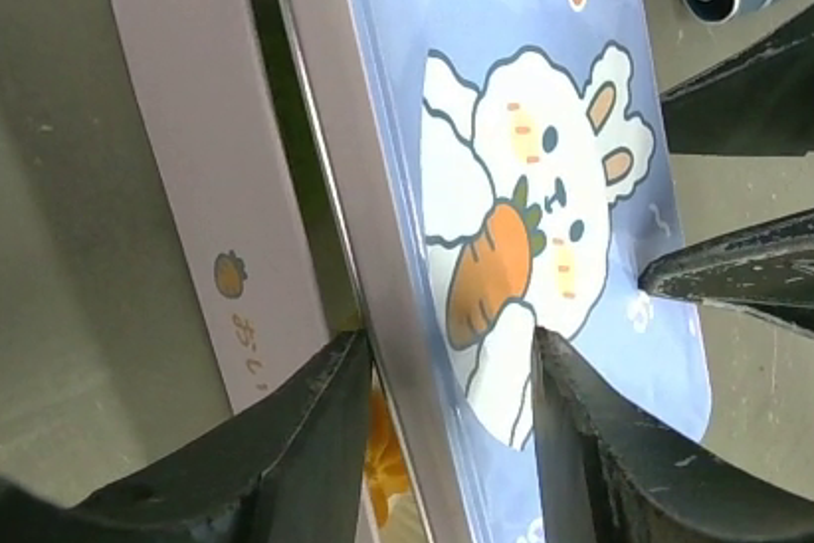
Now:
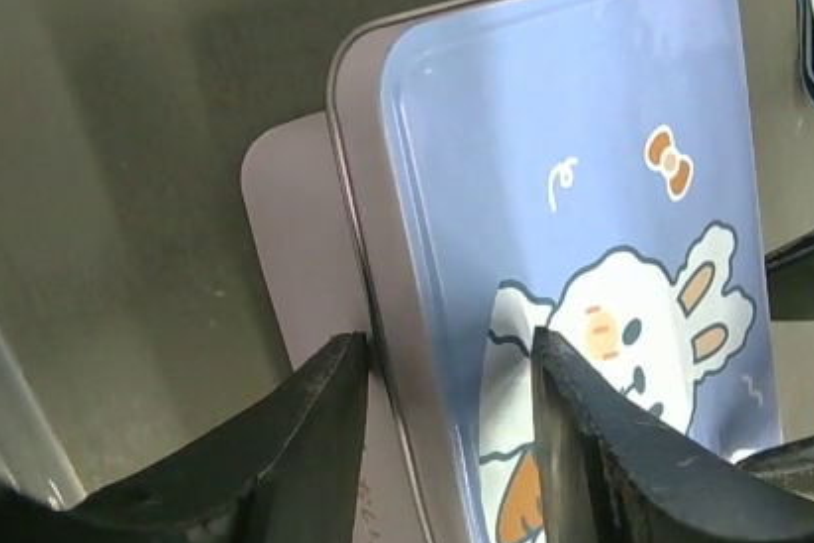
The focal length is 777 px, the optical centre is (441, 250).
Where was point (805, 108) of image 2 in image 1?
[684, 19]
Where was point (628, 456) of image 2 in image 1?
on the gripper
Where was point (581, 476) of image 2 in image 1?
on the gripper
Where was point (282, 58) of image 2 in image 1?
out of view
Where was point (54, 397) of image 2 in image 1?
out of view
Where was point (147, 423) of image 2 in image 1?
out of view
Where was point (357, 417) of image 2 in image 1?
on the gripper
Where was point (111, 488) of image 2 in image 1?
on the gripper
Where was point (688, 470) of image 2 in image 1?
on the gripper
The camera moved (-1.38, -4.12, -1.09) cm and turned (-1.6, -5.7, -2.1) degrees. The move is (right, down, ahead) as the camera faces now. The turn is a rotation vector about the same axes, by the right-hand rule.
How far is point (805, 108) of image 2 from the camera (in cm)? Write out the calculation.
Match in image 1: (684, 19)
Lens distortion: small
Corrected for the turn = (684, 19) rotated by (1.6, 5.7, 2.1) degrees = (784, -3)
Parallax in y = -3 - 108 = -111 px
Pixels from centre = -3 - 250 = -253 px
Depth = (focal length × move down - pixels from centre × move ahead) / parallax = (777 × (-4.12) - (-253) × (-1.09)) / (-111) = (-3201.24 - 275.77) / (-111) = -3477.01 / (-111) = 31.3 cm
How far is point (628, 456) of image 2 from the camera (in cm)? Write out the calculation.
Match in image 1: it moves with the camera, so can't triangulate
Depth by eye ≈ 8.6 cm
